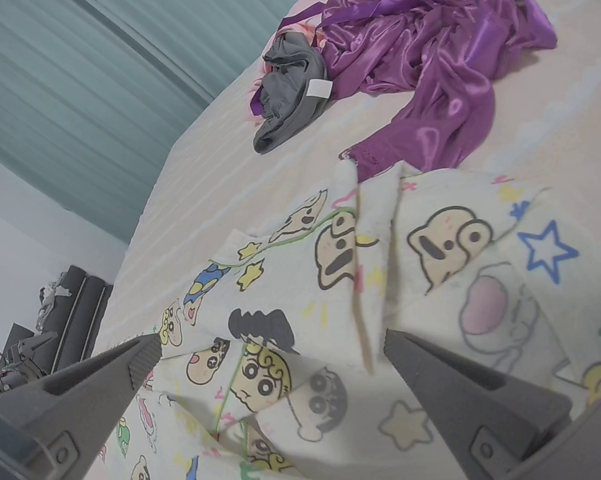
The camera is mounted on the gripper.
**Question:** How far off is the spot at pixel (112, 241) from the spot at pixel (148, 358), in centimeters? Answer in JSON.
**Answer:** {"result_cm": 247.0}

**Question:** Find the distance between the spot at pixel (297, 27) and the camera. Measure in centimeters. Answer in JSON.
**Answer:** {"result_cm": 27.3}

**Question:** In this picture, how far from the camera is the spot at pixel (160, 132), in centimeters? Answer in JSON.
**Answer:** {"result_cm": 136.6}

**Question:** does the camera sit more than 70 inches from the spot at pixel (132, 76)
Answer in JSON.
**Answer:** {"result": false}

